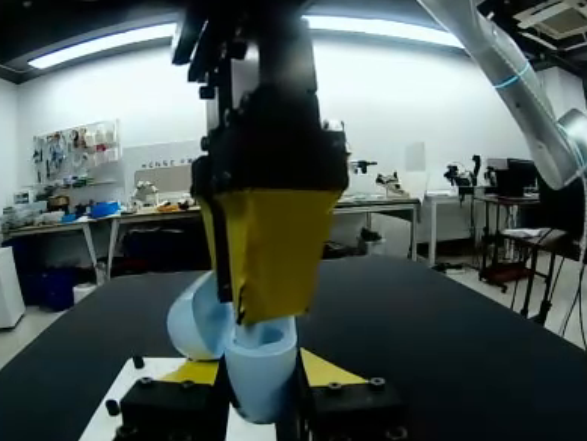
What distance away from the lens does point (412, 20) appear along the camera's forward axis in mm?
2627

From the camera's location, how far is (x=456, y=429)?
190mm

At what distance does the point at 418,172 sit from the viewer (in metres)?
2.737

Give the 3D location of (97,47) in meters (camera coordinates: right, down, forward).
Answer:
(-1.849, -1.713, 2.322)

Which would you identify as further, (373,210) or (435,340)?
(373,210)

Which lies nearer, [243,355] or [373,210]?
[243,355]

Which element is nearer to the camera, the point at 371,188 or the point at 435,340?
the point at 435,340

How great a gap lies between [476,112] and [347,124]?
1.750 meters

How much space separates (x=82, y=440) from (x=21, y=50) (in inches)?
144.52

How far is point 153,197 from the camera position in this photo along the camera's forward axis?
2.849 m

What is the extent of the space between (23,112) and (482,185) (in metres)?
5.388

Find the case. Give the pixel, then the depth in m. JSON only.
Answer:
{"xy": [257, 372], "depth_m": 0.086}

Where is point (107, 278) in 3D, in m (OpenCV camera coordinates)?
(-1.564, 0.487, 2.340)

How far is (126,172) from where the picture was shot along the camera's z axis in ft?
9.401

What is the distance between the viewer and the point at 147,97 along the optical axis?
282.7 cm

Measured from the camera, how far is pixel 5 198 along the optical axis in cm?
242.2

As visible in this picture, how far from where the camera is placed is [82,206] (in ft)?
9.064
